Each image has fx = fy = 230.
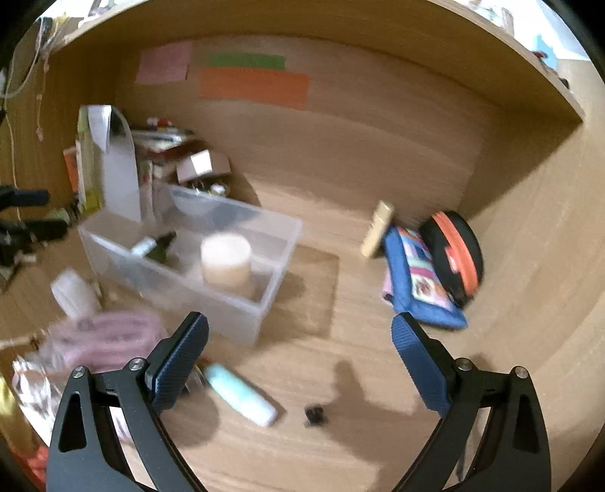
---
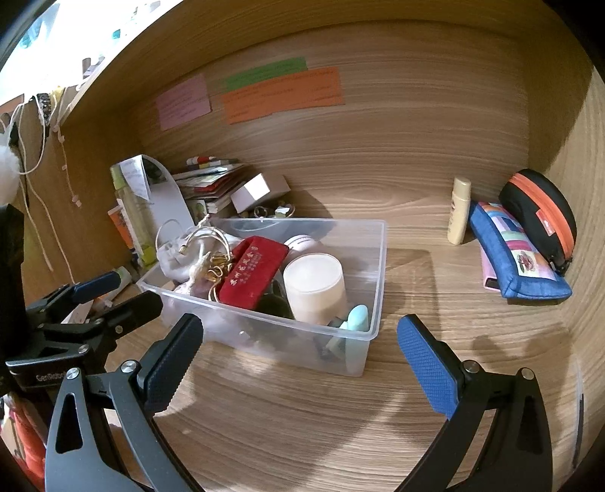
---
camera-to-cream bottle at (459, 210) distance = 10.7 inches
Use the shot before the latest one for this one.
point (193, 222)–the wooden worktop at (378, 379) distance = 13.4 inches
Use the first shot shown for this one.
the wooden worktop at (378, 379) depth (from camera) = 8.5 inches
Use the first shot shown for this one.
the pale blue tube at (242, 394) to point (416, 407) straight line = 7.2 inches
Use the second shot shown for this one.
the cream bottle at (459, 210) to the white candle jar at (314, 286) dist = 9.7 inches
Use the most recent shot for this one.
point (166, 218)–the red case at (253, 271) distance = 9.8 inches
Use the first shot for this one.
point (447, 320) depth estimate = 9.9 inches
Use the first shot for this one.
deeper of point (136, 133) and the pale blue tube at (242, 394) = point (136, 133)
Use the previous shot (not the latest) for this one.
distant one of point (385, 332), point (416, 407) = point (385, 332)
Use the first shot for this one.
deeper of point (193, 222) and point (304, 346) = point (193, 222)
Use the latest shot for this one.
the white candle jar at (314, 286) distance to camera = 7.6 inches
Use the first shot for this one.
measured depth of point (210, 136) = 14.7 inches
